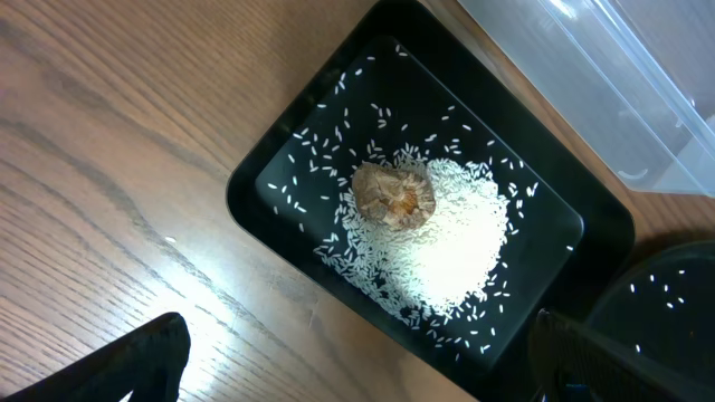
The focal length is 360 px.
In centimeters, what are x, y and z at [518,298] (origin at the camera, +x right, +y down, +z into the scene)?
(13.7, 8.4, 31.1)

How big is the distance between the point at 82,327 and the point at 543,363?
28.2 centimetres

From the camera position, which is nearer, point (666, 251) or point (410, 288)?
point (410, 288)

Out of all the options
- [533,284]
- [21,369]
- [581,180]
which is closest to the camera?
[21,369]

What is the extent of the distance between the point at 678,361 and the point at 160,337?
1.505ft

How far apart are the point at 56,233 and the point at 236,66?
163 millimetres

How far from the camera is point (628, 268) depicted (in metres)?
0.334

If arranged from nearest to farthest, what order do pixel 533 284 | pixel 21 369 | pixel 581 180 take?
1. pixel 21 369
2. pixel 581 180
3. pixel 533 284

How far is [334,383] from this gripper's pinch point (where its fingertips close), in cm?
21.5

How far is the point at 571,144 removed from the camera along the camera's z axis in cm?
31.9

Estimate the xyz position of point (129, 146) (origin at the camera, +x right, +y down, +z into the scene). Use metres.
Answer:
(-0.156, -0.037, 0.243)

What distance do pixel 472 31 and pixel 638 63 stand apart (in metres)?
0.121

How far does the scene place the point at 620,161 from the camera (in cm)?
31.1

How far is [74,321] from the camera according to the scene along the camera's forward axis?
0.788 ft

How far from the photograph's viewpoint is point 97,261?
9.52 inches

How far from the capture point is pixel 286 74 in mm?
264

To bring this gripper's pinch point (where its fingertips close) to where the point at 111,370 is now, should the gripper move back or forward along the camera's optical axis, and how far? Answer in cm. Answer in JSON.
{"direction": "back", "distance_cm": 2.8}

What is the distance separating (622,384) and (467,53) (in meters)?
0.236

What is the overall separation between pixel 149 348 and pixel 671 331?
1.451 ft

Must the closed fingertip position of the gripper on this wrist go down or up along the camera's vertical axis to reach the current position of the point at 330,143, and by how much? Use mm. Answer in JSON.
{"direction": "up", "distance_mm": 76}

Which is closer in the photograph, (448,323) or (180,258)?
(180,258)

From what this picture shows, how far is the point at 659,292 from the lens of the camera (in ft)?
1.091

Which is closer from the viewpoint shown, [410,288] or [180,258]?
[180,258]

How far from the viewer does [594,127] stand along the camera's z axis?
0.298 m

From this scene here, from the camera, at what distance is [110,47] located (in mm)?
239

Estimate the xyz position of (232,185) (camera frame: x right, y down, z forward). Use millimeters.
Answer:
(-85, -10, 243)

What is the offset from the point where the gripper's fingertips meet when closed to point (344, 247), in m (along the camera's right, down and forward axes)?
(-0.011, 0.001, 0.179)
